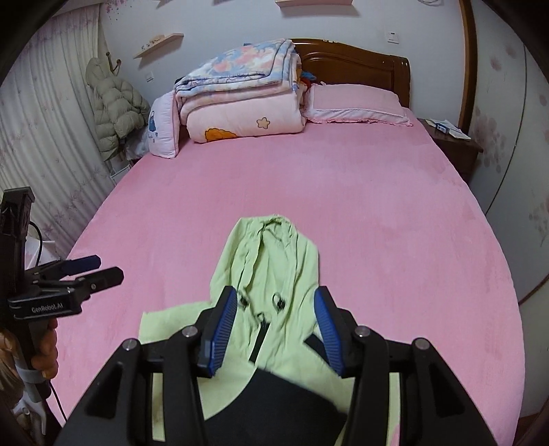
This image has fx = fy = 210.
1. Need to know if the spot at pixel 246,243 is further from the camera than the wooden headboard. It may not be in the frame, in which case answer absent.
no
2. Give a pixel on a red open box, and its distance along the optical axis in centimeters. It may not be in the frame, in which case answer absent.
absent
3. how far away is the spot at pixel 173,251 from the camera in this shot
Roughly 52.3 cm.
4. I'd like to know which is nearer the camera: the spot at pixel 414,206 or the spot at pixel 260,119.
Going with the spot at pixel 414,206.
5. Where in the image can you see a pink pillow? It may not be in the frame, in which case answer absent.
353,103
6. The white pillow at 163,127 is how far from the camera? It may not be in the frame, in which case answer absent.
Looks like 88.1 cm.
